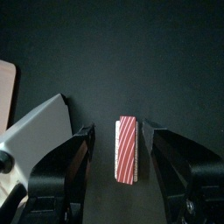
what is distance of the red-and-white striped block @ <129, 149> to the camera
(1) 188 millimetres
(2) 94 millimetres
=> (1) 188 millimetres
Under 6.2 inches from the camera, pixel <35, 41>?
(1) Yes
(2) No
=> (2) No
